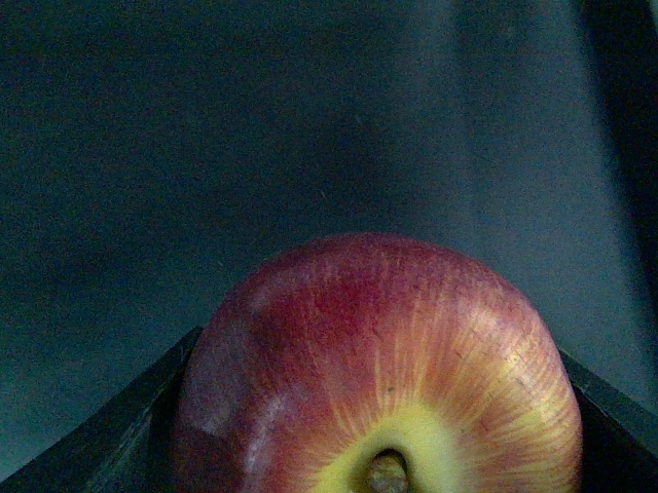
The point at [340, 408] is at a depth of 2.3 in.
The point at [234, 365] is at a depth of 2.4 in.
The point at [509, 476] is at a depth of 2.4 in.
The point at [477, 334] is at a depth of 2.4 in.
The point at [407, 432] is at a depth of 2.4 in.
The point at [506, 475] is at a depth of 2.4 in.
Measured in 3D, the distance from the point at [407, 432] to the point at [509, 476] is 0.6 in.
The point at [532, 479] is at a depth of 2.4 in.
